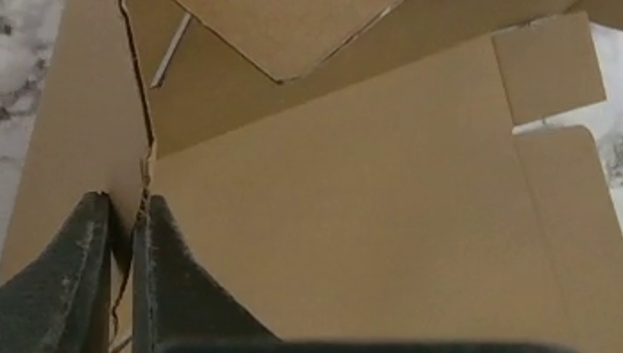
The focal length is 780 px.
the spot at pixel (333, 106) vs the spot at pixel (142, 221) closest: the spot at pixel (142, 221)
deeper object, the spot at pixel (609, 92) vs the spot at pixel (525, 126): the spot at pixel (609, 92)
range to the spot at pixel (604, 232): 486 millimetres
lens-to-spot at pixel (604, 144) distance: 540 millimetres
